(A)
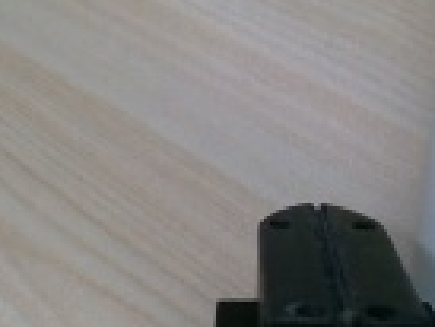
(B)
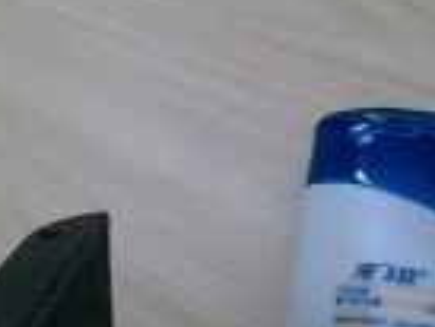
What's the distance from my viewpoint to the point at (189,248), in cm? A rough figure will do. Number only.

18

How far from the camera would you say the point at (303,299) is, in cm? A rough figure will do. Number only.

14

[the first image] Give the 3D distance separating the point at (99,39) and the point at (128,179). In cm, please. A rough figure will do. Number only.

4

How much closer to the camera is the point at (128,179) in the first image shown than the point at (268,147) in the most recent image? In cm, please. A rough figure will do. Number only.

5

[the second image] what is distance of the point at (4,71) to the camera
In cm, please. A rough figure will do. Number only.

22

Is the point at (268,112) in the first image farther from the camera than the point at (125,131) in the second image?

no

